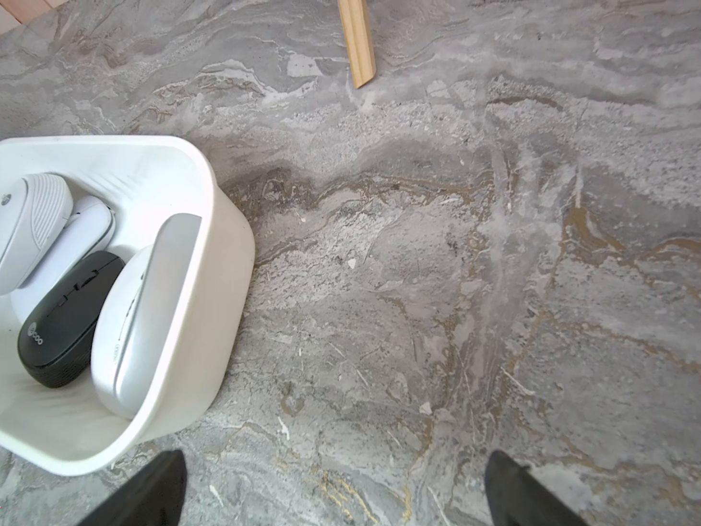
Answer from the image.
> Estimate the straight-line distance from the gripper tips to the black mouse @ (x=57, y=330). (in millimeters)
It measures 231 millimeters.
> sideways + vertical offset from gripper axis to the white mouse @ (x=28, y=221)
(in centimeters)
The gripper should go 22.0 centimeters left and 2.3 centimeters up.
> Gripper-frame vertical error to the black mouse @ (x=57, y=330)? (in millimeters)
The up/down offset of the black mouse @ (x=57, y=330) from the tool axis, in the gripper frame, is 39 millimeters down.
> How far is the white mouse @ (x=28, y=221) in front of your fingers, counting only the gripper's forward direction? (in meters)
The white mouse @ (x=28, y=221): 0.160 meters.
